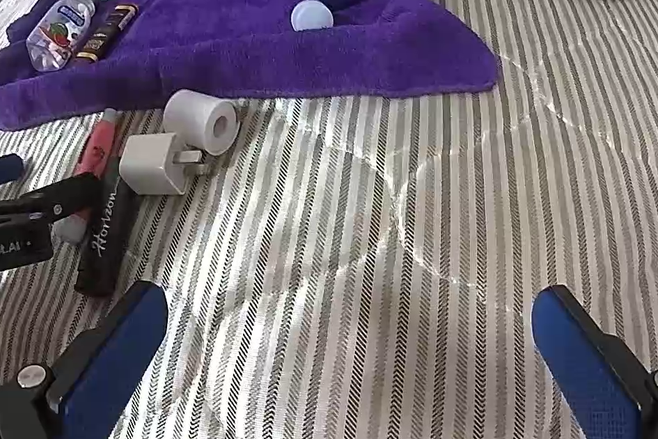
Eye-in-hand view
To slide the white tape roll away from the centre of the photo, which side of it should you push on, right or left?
right
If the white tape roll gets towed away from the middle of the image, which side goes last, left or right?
right
